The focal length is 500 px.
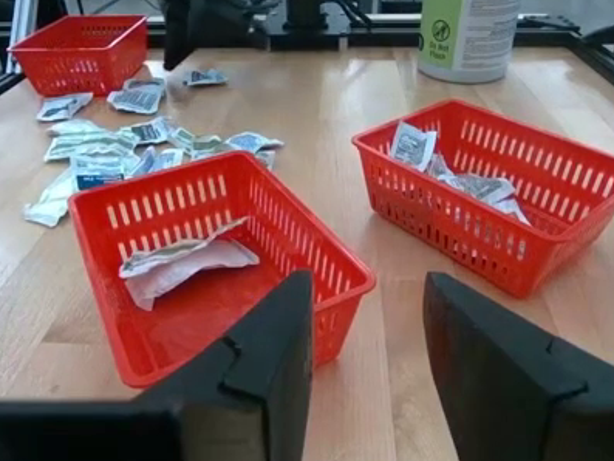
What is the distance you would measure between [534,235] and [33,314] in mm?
277

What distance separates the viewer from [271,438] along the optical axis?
6.5cm

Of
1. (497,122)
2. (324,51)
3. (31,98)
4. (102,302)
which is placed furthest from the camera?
(324,51)

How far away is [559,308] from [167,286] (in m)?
0.217

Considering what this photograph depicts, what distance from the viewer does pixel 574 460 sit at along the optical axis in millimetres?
55

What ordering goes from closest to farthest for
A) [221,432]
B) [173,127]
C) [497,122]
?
1. [221,432]
2. [497,122]
3. [173,127]

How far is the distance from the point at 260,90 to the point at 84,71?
190 mm

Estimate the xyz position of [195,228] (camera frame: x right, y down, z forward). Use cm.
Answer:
(-7.0, -0.2, 32.1)

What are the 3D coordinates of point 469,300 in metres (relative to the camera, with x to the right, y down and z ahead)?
(0.029, 0.012, 0.089)

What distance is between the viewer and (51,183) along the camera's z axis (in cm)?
40.4

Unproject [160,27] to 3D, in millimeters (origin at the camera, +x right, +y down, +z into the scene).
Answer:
(-201, -278, 683)

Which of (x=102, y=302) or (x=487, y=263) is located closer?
(x=102, y=302)

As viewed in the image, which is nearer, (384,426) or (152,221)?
(384,426)

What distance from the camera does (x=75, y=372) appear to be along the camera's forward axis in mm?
255

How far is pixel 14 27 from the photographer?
24.85 inches

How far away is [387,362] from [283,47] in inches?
20.72

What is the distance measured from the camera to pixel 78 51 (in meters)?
0.524

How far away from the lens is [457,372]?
3.41 inches

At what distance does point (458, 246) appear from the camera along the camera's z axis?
0.308m

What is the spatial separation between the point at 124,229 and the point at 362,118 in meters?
0.275

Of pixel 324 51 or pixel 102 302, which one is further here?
pixel 324 51

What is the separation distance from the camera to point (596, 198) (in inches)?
12.49
